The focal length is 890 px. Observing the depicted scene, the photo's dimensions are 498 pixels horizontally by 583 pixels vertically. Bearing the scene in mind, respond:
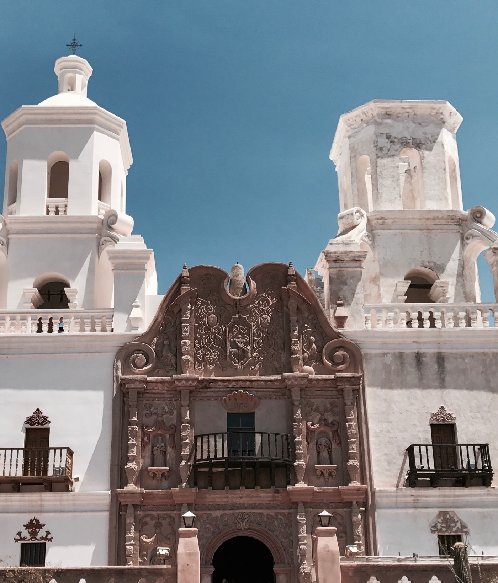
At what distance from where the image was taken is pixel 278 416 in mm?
25593

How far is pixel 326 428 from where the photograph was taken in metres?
25.4

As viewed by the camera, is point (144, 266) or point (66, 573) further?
point (144, 266)

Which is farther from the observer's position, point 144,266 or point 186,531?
point 144,266

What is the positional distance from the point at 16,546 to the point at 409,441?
441 inches

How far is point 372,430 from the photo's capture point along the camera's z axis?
25.4 meters

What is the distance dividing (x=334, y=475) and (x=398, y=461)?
185 cm

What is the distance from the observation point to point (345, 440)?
25.2 m

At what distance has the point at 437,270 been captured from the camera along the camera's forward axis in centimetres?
2902

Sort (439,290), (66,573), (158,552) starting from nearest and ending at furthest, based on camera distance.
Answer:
1. (66,573)
2. (158,552)
3. (439,290)

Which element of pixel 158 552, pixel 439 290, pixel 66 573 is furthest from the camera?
pixel 439 290

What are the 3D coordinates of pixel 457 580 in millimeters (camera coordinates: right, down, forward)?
(3265, 4539, 14032)

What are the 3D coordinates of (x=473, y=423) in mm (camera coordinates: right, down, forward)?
(6355, 3762, 25530)

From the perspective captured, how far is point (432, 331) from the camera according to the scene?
86.0ft

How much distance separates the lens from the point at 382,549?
24122 millimetres

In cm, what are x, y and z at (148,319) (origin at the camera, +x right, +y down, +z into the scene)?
(-320, 90, 2835)

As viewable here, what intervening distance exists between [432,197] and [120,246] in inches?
414

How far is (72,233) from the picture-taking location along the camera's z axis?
94.4 feet

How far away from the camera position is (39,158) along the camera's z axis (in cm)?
2972

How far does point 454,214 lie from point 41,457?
15.0 metres

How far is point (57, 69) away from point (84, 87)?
1.24m

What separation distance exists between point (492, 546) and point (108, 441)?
10.8 meters
